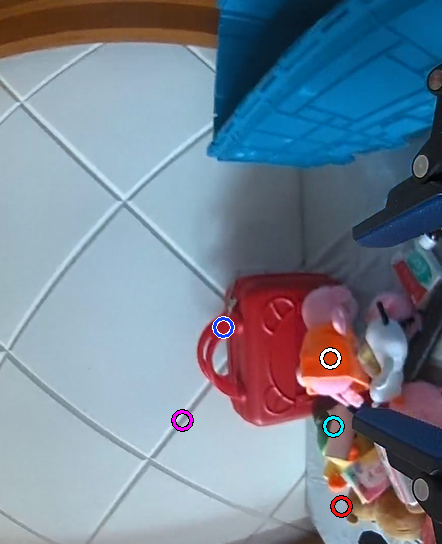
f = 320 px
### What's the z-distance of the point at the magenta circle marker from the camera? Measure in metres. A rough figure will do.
0.69

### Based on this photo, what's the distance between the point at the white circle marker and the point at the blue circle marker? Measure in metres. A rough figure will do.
0.22

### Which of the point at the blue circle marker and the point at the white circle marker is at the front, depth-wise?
point at the white circle marker

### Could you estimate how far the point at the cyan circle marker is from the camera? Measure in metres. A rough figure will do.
0.49

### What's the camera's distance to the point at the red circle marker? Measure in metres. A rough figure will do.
0.60

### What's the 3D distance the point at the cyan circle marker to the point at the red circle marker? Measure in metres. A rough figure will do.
0.36

